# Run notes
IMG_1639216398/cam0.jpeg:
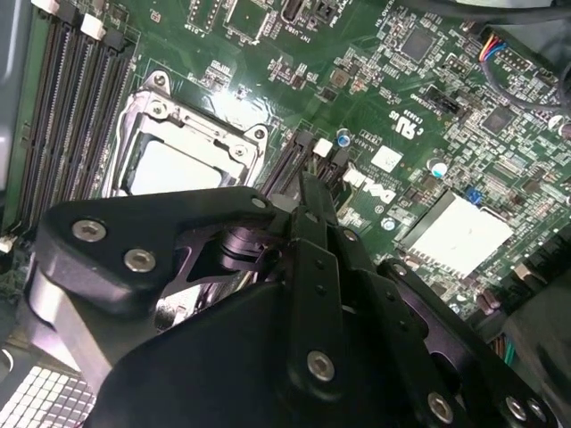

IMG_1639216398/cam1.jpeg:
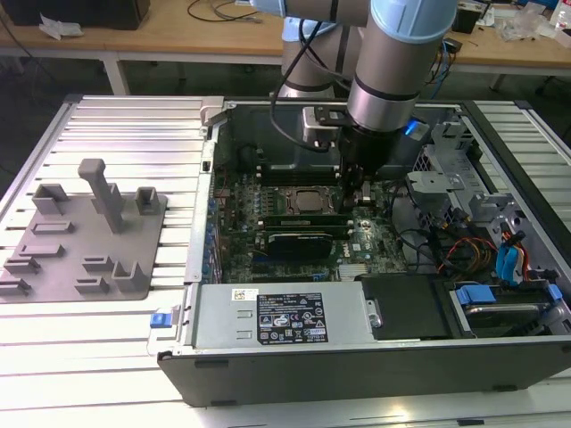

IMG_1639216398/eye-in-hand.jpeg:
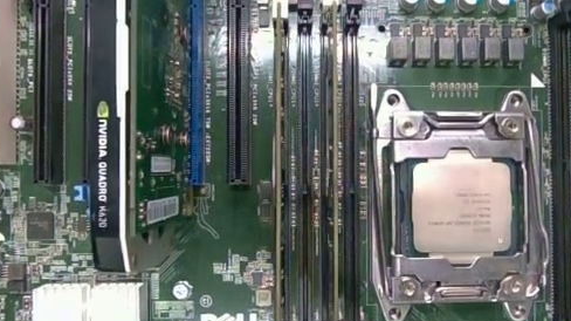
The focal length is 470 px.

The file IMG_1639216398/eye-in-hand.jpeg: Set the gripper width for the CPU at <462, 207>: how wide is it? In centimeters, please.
roughly 4.4 cm
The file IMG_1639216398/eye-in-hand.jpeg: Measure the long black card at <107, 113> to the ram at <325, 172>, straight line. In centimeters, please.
roughly 9.7 cm
